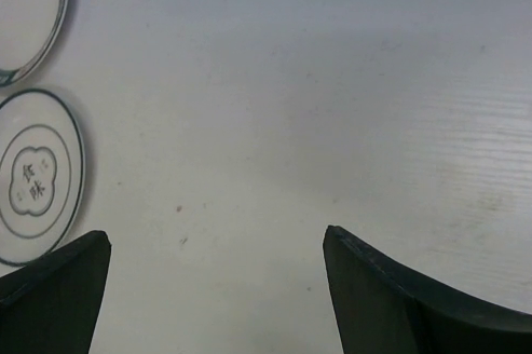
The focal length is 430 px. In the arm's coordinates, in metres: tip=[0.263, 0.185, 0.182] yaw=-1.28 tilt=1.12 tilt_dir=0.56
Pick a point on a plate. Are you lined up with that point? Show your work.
Plate: pixel (26, 178)
Where the gripper would land if it went straight down: (339, 247)
Gap right in the image ≈ -0.320 m
Gap up in the image ≈ 0.079 m
Image right, in the arm's axes = (cos(yaw), sin(yaw)) = (cos(-1.28), sin(-1.28)) = (0.287, -0.958)
Image up, in the arm's axes = (-sin(yaw), cos(yaw)) = (0.958, 0.287)
Move = gap right × image right + gap up × image up = -0.320 × (0.287, -0.958) + 0.079 × (0.958, 0.287) = (-0.016, 0.329) m
Target = tip + move = (0.263, 0.185) + (-0.016, 0.329) = (0.247, 0.514) m
Distance to move = √((-0.016)² + 0.329²) = 0.329 m
Lined up (within 0.02 m)? 0.329 ≥ 0.02, so no
